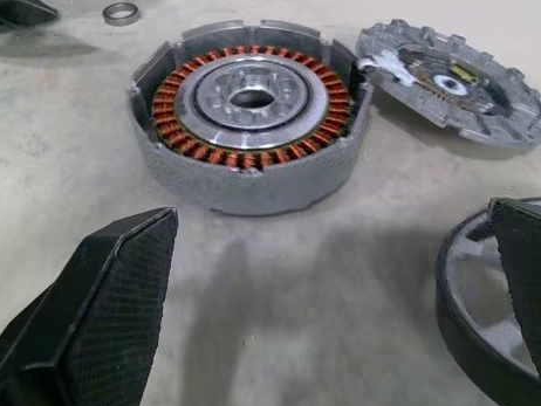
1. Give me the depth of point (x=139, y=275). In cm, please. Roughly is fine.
The z-distance from the camera to point (x=139, y=275) is 8 centimetres.
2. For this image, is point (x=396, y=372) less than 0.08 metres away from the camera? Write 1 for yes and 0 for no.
0
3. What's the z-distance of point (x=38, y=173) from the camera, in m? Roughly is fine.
In camera coordinates, point (x=38, y=173) has a depth of 0.19 metres.
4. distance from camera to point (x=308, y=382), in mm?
Point (x=308, y=382) lies at roughly 136 millimetres from the camera.
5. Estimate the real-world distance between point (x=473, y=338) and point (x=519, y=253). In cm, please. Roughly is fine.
Measured in 3D, the distance from point (x=473, y=338) to point (x=519, y=253) is 4 centimetres.
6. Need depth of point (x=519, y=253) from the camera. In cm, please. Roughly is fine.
Point (x=519, y=253) has a depth from the camera of 9 centimetres.
